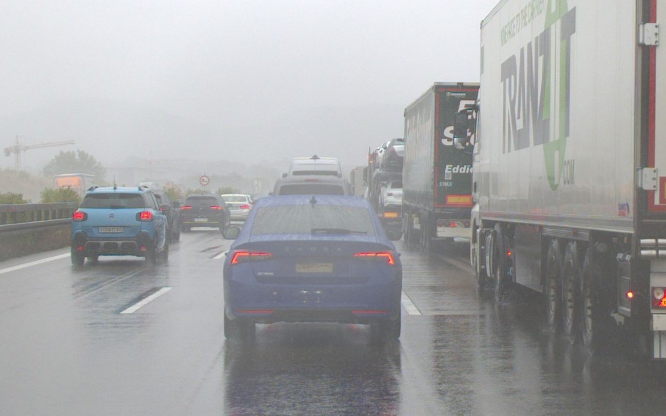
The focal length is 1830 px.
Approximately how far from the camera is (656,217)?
13231 mm

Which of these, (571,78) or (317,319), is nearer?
(571,78)

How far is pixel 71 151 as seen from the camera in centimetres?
3151

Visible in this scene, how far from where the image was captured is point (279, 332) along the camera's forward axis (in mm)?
17125

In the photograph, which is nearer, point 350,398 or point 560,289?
point 560,289

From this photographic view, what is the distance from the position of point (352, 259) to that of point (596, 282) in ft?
13.8

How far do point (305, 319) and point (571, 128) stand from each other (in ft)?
15.1

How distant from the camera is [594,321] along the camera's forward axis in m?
13.2

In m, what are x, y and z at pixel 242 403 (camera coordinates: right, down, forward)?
(-0.85, 1.81, 17.06)

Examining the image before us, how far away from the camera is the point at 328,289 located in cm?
1704

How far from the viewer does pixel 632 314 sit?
13.1 meters

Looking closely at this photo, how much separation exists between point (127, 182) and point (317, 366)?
64.2 ft

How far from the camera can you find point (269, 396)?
1704 cm

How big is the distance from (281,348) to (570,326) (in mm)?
4357

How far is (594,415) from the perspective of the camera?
13.1 meters

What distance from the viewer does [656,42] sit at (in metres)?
13.2

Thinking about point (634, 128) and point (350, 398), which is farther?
point (350, 398)

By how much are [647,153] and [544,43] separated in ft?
3.56

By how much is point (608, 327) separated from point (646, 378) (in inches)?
18.0

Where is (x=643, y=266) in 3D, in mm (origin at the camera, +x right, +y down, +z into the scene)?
(2252, 420, 13202)

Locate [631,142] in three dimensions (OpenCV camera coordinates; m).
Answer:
(2.16, -0.47, 13.21)
